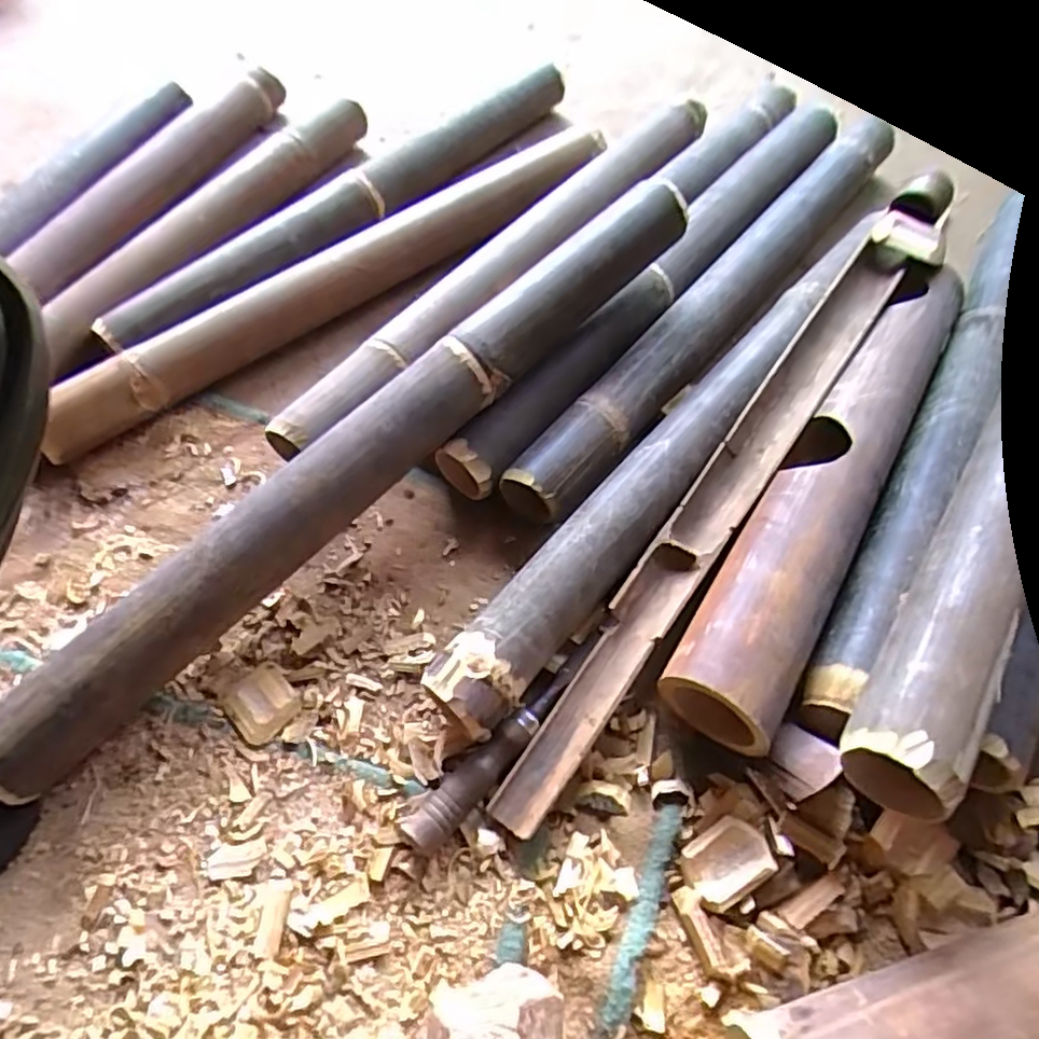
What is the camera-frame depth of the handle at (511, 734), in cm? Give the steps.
Edges: (400, 836), (602, 634)
True size parallel to the image plane ≈ 19.7 cm
Size in pixels = sqrt((602 - 400)^2 + (836 - 634)^2) = 286 px
Focal length ≈ 680 px
Distance from the camera = focal length * true size / size in pixels = 680 * 19.7 / 286 = 46.8 cm
